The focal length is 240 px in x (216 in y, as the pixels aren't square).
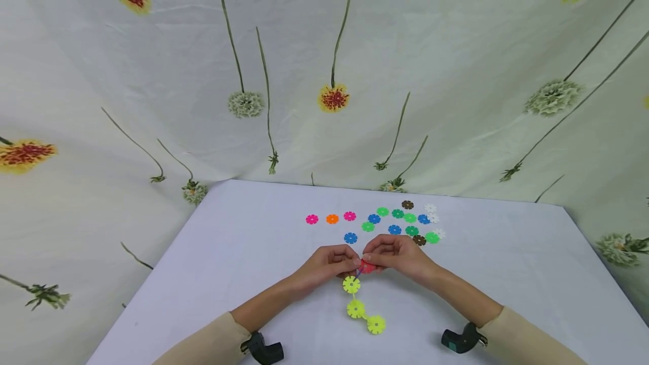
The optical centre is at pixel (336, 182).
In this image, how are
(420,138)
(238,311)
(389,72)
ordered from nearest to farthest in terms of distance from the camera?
(238,311) → (389,72) → (420,138)

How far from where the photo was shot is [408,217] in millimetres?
653

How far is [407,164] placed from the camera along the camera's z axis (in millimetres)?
610

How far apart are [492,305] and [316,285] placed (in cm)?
28.2

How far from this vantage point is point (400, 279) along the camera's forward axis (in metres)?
0.50

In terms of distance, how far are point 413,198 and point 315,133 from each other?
347mm

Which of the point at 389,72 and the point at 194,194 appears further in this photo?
the point at 194,194

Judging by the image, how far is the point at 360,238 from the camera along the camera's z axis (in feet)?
1.99

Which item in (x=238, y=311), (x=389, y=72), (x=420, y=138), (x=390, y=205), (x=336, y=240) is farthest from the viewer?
(x=390, y=205)

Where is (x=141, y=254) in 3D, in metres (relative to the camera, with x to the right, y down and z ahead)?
(-0.433, 0.177, 0.543)

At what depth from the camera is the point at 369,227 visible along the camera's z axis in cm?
63.5

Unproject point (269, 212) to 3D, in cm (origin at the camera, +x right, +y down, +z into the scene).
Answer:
(-18.5, 9.2, 67.4)

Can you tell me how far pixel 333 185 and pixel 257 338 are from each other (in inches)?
17.55

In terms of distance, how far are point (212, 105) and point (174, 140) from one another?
14.4 cm

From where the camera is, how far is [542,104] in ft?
1.56

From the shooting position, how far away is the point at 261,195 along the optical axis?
72.1 centimetres

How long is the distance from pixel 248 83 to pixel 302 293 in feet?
1.48

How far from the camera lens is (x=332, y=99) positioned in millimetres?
508

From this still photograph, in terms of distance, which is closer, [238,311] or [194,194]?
[238,311]

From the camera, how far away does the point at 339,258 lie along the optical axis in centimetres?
49.4

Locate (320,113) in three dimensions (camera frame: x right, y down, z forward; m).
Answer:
(-0.037, -0.170, 0.540)

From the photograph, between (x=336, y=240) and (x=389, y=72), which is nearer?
(x=389, y=72)

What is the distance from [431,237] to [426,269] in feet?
0.65
